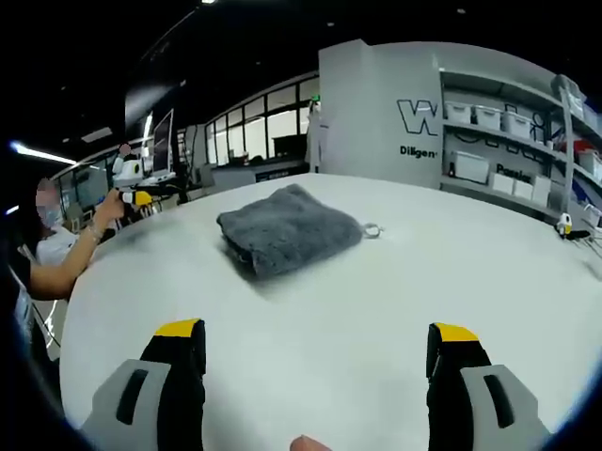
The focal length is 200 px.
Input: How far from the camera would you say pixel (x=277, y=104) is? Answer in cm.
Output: 368.4 cm
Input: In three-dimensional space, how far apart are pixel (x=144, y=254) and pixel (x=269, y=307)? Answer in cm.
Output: 32.5 cm
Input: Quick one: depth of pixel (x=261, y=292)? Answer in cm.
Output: 22.0 cm
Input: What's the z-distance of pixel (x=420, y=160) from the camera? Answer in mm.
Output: 2087 mm
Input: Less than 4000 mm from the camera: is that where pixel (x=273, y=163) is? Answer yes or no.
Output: Yes
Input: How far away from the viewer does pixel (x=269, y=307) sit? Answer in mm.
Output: 199 mm
